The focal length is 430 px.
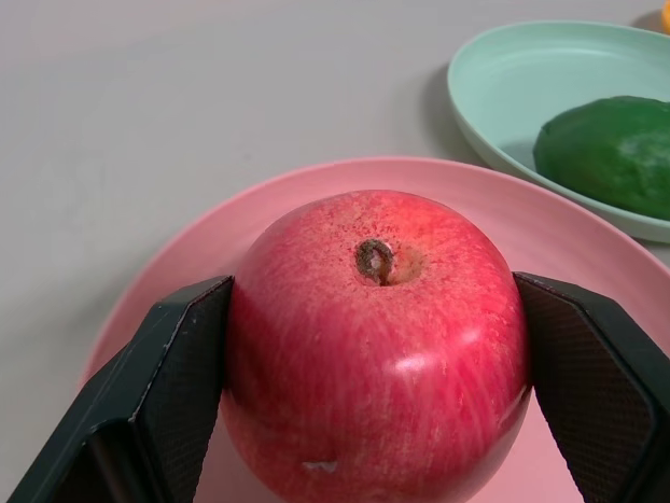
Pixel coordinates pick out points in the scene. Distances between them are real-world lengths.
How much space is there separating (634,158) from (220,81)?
238 millimetres

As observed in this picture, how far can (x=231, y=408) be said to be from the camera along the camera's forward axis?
0.09 metres

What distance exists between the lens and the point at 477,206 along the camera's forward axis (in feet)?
0.59

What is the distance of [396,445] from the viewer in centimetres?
7.0

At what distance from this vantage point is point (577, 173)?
0.17 metres

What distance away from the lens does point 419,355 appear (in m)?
0.07

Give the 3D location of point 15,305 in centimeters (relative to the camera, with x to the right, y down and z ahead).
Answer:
(-12.5, 2.1, 16.4)

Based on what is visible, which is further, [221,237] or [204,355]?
[221,237]

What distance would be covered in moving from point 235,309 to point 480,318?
50 mm

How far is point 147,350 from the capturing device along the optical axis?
0.220ft

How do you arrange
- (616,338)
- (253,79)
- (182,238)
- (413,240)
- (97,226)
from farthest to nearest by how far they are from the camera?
(253,79) → (97,226) → (182,238) → (413,240) → (616,338)

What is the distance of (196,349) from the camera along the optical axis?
7.9cm

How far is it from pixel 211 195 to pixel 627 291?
0.580ft

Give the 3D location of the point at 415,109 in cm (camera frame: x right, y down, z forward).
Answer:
(4.8, -8.5, 25.4)

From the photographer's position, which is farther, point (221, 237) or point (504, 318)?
point (221, 237)

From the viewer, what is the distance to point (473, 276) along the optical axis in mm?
86

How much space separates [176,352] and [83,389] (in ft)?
0.05

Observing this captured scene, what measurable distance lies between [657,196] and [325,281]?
15.8cm

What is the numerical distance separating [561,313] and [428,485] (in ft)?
0.13

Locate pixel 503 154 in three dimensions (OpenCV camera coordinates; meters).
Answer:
(0.078, -0.045, 0.194)

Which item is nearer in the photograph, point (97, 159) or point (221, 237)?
point (221, 237)

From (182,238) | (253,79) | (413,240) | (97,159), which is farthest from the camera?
(253,79)

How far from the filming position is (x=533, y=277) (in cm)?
9.4
